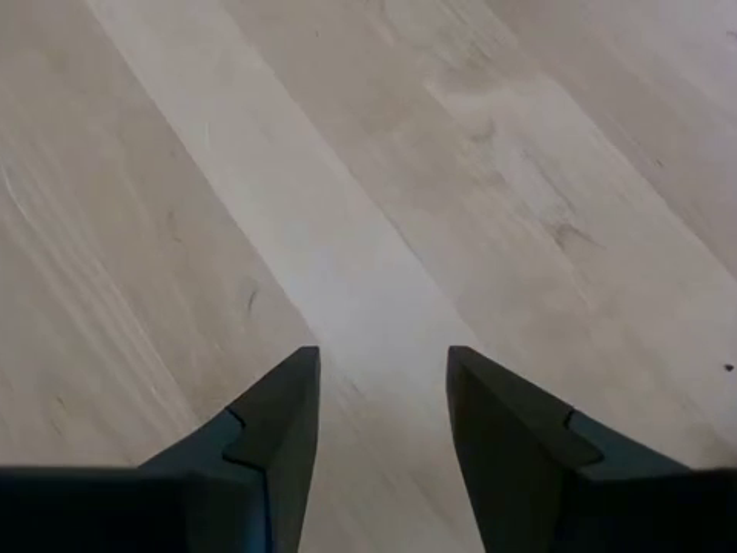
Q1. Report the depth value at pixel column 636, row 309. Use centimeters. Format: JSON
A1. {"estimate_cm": 18.8}

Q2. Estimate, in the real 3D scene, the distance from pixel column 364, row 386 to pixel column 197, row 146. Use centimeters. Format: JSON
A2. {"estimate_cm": 11.1}

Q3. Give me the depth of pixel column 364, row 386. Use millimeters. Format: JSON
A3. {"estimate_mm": 172}

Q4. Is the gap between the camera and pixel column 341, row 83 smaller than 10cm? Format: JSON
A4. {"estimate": false}

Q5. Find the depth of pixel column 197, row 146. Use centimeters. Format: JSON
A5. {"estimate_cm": 19.0}

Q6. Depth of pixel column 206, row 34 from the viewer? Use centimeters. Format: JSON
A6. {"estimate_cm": 20.4}

